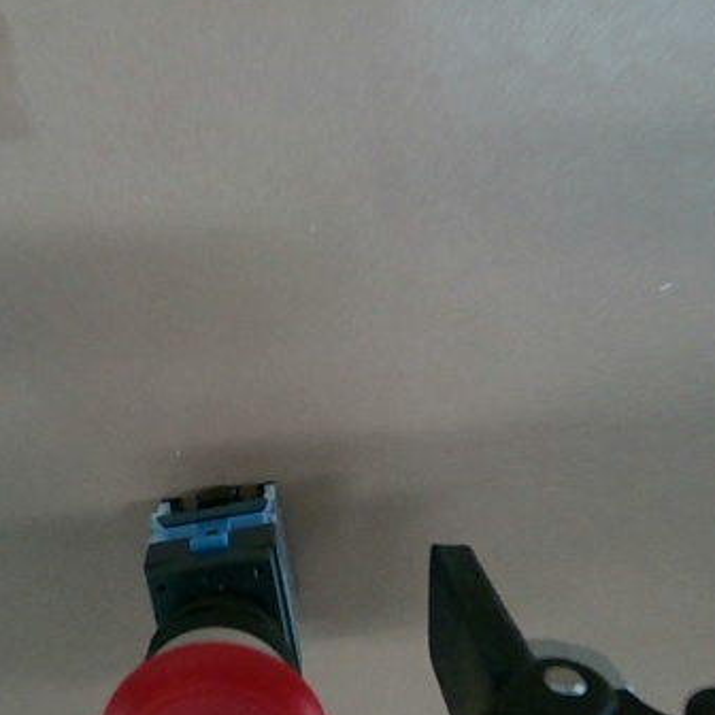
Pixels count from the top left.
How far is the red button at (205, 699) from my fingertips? 0.034 meters.
